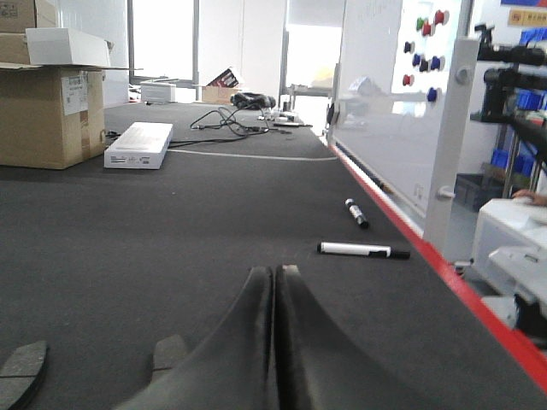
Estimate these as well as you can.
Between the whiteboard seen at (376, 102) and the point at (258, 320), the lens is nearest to the point at (258, 320).
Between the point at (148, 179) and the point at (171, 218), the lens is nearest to the point at (171, 218).
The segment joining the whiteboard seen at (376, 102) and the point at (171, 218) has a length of 706mm.
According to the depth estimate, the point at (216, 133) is 1865mm from the camera.
